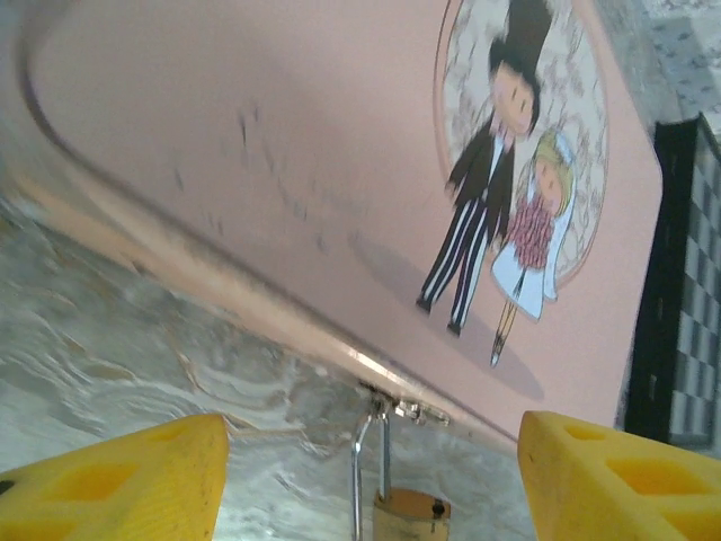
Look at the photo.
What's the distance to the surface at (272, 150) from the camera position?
~8.7 cm
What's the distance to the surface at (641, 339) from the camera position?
~45.7 cm
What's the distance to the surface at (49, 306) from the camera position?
~13.2 cm
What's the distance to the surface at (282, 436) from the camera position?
~18.6 cm
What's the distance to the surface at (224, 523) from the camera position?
~17.0 cm
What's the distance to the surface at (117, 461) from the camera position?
~7.2 cm
